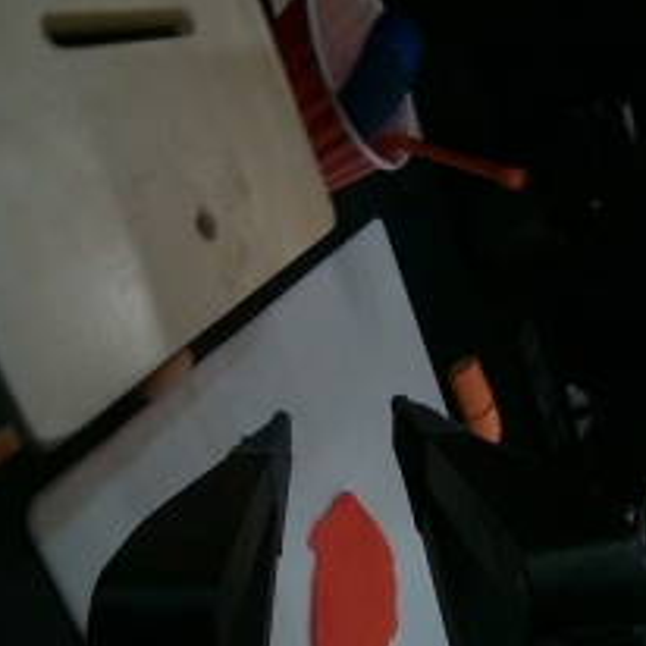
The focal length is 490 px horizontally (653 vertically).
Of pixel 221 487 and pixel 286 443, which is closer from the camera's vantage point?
pixel 221 487

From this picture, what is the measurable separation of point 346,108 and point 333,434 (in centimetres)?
14.4

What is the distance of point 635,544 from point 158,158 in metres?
0.122

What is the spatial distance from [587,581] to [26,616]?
0.560 feet

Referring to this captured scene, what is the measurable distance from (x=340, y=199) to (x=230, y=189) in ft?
0.683

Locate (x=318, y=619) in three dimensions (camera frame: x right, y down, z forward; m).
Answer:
(-0.002, 0.115, 0.250)

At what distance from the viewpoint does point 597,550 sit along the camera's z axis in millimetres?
71

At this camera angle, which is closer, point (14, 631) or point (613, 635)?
point (613, 635)

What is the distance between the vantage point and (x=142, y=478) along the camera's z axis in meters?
0.199

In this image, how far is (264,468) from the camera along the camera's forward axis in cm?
10.5

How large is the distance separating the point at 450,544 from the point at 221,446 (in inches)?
5.52

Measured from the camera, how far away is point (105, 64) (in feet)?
0.405

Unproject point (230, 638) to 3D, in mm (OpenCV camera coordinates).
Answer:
(-15, 39, 79)

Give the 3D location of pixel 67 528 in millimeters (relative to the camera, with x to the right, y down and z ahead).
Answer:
(-92, 55, 174)

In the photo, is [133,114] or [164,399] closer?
[133,114]

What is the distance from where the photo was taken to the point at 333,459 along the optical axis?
0.287 meters

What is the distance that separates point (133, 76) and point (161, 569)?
0.097 metres

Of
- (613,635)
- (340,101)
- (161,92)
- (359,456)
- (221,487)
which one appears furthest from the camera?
(359,456)

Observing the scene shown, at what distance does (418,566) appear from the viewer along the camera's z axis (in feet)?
1.069

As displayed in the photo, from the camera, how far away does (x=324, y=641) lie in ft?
0.820

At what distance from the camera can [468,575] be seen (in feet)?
0.359

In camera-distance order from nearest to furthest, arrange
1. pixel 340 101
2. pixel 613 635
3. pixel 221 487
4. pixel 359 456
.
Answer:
pixel 613 635
pixel 221 487
pixel 340 101
pixel 359 456

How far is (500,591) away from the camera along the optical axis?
80mm
